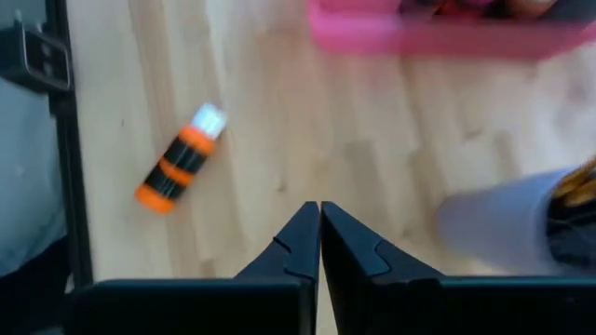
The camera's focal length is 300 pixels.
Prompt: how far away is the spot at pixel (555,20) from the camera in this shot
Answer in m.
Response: Approx. 0.240 m.

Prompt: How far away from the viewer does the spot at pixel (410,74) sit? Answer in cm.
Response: Approx. 29.6 cm.

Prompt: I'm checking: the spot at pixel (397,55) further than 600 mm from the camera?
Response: No.

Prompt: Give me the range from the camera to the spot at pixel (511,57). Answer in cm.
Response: Approx. 28.6 cm.

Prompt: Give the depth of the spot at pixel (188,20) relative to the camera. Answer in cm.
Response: Approx. 30.6 cm.

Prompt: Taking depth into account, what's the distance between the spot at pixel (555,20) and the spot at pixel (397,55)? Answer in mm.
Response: Approx. 123 mm.

